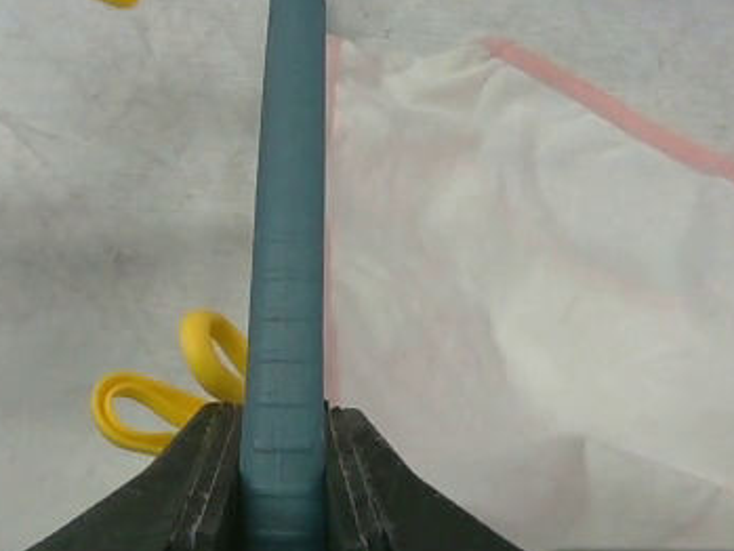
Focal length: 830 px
the white underwear at (562,293) distance from the spot at (266,268) ... 21 centimetres
the white underwear at (562,293) depth (from camera) ... 31 centimetres
camera-to-spot at (577,274) distance ... 31 centimetres
the spot at (30,68) observed depth ... 42 centimetres
the spot at (589,478) distance from viewpoint ... 28 centimetres
the spot at (301,55) vs the spot at (223,104) nearer ... The spot at (301,55)
distance camera to the spot at (266,268) ... 12 centimetres
